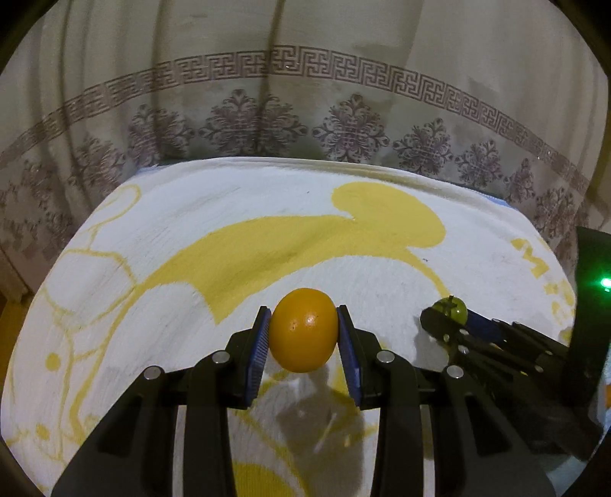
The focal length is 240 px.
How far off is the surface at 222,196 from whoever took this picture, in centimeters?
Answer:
about 26.3 centimeters
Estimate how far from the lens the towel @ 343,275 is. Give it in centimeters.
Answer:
about 20.6 centimeters
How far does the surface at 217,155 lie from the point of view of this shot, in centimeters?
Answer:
about 39.7 centimeters
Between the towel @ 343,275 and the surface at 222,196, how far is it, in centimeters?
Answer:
about 16.7 centimeters
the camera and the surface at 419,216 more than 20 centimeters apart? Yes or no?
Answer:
yes
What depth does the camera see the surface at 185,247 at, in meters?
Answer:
about 0.202 meters
